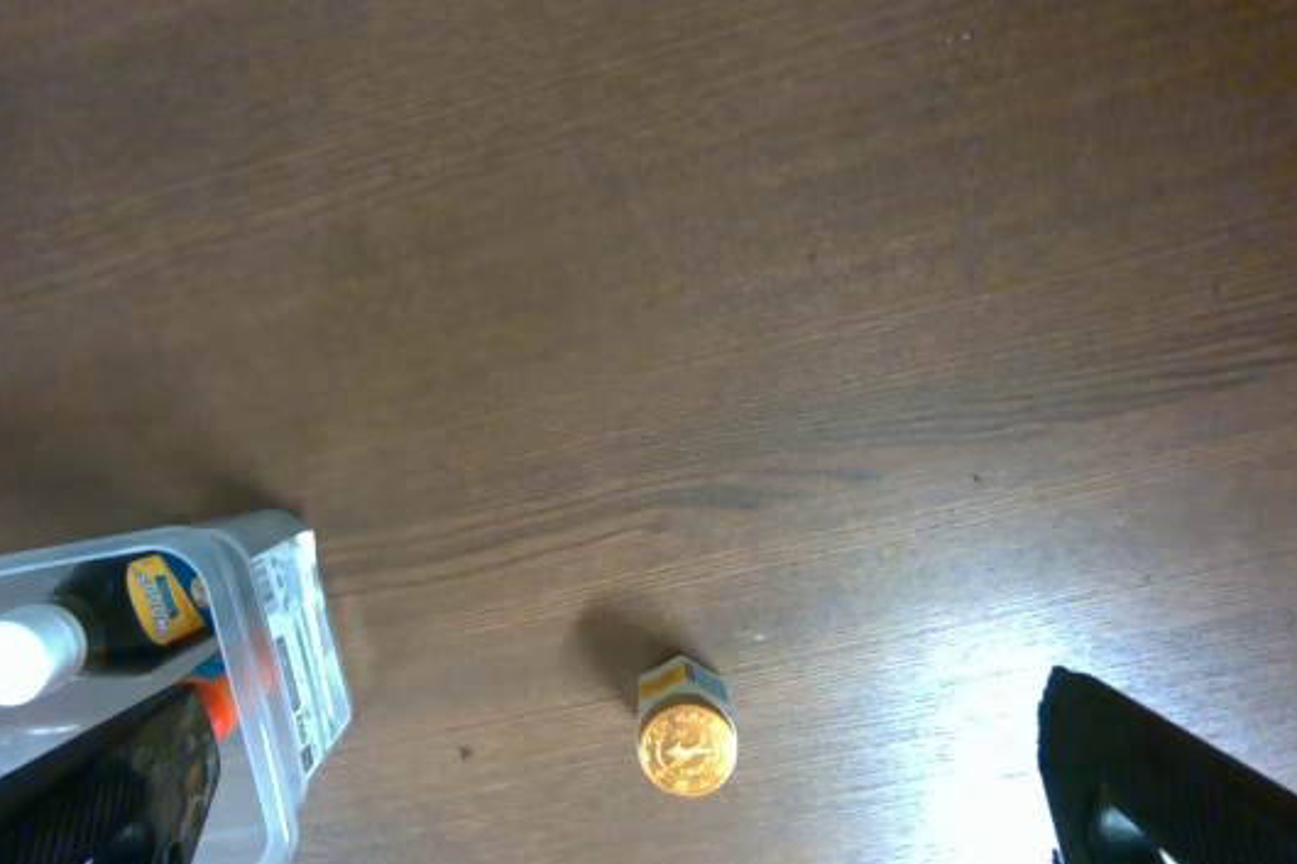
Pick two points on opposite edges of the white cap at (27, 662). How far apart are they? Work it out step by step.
Physical size ≈ 3.0 cm
Opposite edges: (5, 612), (42, 695)
Size in the image = √((42 − 5)² + (695 − 612)²) = 91 px
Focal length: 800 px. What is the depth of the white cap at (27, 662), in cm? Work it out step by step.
Depth = focal length × physical size / size in the image = 800 × 3.0 / 91 = 26.4 cm
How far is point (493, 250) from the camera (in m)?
0.351
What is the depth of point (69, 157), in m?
0.358
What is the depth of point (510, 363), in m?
0.355
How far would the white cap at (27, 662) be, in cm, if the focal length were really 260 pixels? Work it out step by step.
Depth = focal length × physical size / size in the image = 260 × 3.0 / 91 = 8.6 cm
